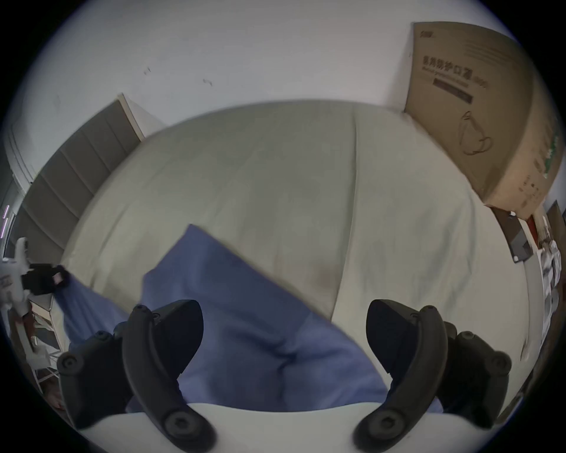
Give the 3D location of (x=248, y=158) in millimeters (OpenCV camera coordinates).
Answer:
(-72, -142, 325)

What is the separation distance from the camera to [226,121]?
49.9 centimetres

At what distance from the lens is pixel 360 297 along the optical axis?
156 mm

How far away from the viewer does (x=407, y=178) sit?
0.253 metres

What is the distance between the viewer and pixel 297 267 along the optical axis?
18.5 cm

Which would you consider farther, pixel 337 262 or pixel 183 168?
pixel 183 168

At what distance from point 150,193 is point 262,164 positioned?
28.1 cm

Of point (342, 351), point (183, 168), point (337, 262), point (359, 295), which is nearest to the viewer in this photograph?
point (342, 351)

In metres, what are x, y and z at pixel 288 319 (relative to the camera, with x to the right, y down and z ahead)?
(0.006, 0.093, 0.151)

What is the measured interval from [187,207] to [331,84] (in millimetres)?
736

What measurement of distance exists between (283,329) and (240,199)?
19.4 centimetres

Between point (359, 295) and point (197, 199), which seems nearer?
point (359, 295)

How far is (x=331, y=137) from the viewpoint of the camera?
348 millimetres

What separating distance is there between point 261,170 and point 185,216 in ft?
0.513

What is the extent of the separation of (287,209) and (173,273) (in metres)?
0.185

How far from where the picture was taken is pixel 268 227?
22.0cm

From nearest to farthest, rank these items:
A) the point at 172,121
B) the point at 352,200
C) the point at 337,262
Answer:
1. the point at 337,262
2. the point at 352,200
3. the point at 172,121

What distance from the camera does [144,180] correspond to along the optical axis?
357mm

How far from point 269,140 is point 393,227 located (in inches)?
12.64

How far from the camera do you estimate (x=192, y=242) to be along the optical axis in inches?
8.64

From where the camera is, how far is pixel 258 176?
0.937 feet

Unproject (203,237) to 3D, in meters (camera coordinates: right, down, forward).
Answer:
(-0.113, 0.015, 0.223)

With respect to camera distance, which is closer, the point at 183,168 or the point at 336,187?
the point at 336,187
